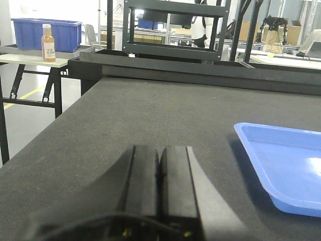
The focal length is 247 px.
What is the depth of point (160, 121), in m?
0.601
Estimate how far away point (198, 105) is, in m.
0.749
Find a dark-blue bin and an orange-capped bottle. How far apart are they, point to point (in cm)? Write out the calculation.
Dark-blue bin: at (67, 35), depth ≈ 136.7 cm
Orange-capped bottle: at (48, 43), depth ≈ 123.8 cm
Gap in the image plane ≈ 9.3 cm
Depth gap = 136.7 - 123.8 = 12.9 cm
Distance = √(gap in the image plane² + depth gap²) = √(9.3² + 12.9²) = 15.9 cm
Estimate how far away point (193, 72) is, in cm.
96.6
